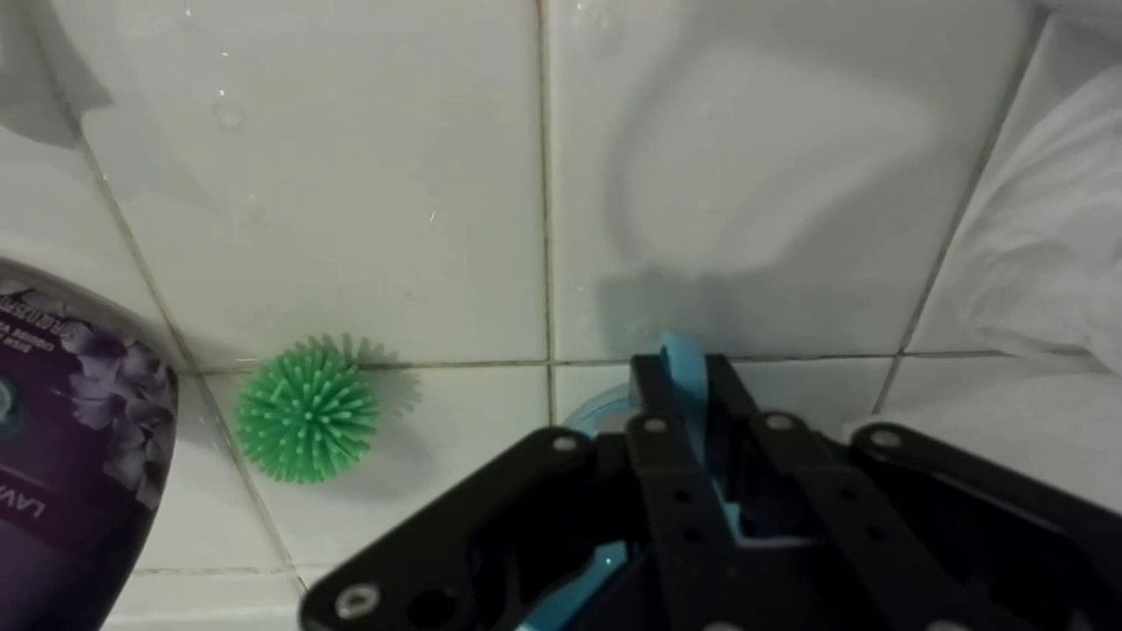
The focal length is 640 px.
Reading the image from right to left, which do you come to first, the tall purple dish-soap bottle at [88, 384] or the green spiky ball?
The green spiky ball.
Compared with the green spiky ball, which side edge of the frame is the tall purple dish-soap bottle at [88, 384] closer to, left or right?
Left.
